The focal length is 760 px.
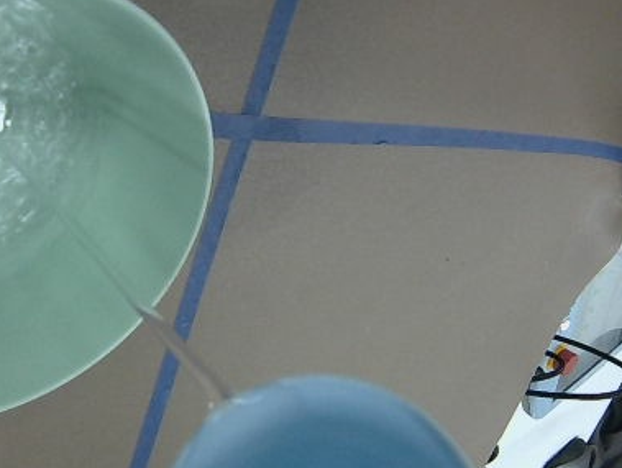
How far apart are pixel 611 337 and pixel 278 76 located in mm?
858

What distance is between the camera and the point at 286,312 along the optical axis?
1.166 ft

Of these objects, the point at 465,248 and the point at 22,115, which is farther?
the point at 465,248

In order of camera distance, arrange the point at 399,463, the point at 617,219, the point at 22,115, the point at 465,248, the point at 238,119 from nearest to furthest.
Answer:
the point at 399,463 < the point at 22,115 < the point at 238,119 < the point at 465,248 < the point at 617,219

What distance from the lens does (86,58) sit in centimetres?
20.4

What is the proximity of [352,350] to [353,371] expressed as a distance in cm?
1.9

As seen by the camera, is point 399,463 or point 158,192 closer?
point 399,463

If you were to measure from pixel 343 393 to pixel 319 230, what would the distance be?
175 mm

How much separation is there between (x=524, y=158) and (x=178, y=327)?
23.3 cm

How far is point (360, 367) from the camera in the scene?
430 millimetres

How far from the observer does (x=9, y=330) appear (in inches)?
8.56

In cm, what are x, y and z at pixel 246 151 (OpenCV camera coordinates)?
(-2.4, -3.1, 28.6)

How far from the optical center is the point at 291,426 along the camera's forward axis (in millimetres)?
168

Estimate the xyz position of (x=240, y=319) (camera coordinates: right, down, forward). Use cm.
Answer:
(-3.1, 3.8, 33.4)

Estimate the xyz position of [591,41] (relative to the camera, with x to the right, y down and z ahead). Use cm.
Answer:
(15.3, -10.5, 42.6)

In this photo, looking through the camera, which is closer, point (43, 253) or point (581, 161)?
point (43, 253)

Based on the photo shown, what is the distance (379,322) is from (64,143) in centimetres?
23.9

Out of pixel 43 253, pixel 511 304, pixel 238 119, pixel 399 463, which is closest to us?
pixel 399 463

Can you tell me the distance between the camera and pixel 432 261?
0.426 m

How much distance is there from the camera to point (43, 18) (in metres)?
0.190

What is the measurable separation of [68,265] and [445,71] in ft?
0.649

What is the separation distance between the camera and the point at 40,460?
0.290 metres

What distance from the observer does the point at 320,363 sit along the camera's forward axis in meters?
0.400
